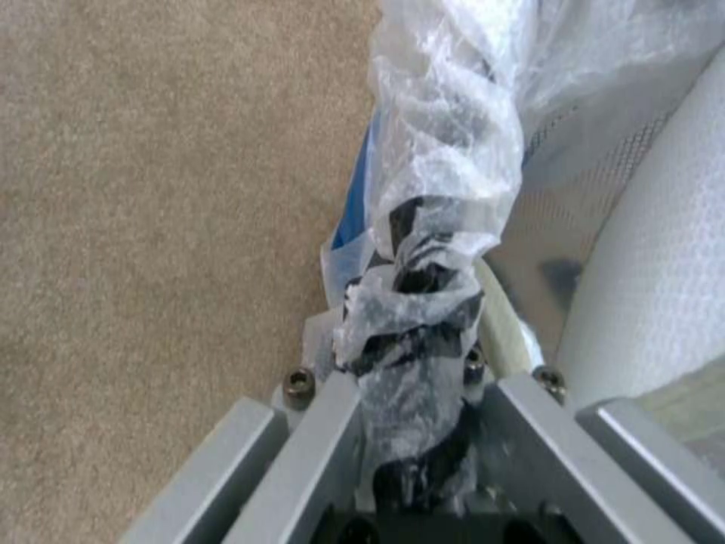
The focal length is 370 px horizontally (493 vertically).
What distance is the surface at x=242, y=312 from the camera at? [centimetres] Just the number.
30.5
What distance is the surface at x=177, y=151 from the camera at? [centimetres] Just the number.
31.2
What distance is the surface at x=165, y=230 from the camera at? [centimetres] Just the number.
29.5
What distance is the surface at x=18, y=313 from the camera at? [centimetres] Just the number.
25.1
What distance is the surface at x=152, y=133 from the camera at? [centimetres] Just the number.
30.7
